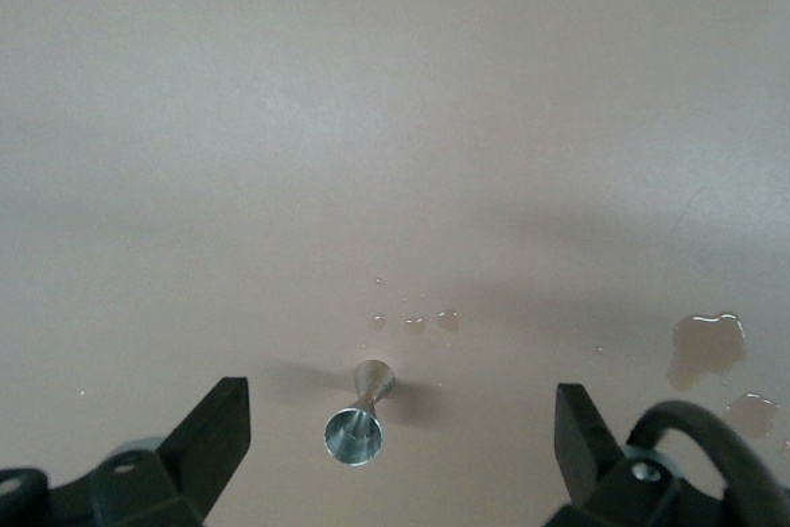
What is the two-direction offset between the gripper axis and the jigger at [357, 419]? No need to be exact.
Left: 6 cm and down: 14 cm
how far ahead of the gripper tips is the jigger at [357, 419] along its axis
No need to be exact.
27 cm
